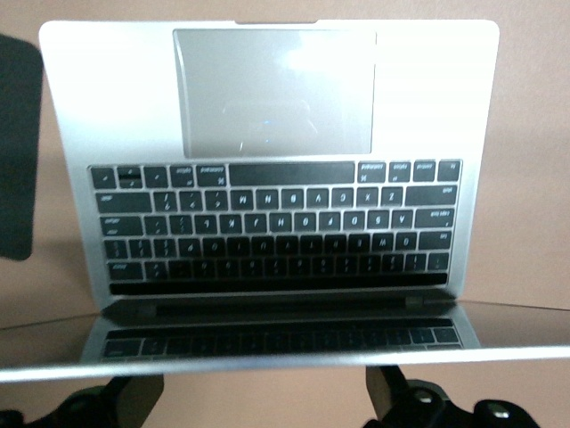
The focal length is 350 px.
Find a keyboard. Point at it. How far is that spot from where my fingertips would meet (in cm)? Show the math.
Where the fingertips would meet: at (266, 348), depth ≈ 16.4 cm
Keyboard: at (189, 227), depth ≈ 26.1 cm
Ahead = object depth - fingertip depth = 26.1 - 16.4 = 9.7 cm
Right of the fingertips ≈ -6.4 cm
Down from the fingertips ≈ -5.5 cm
Total distance = sqrt(ahead^2 + right^2 + down^2) = sqrt(9.7^2 + (-6.4)^2 + (-5.5)^2) = 12.9 cm
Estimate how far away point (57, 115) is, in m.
0.236
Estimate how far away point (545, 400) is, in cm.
33.1
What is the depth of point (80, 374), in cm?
21.4
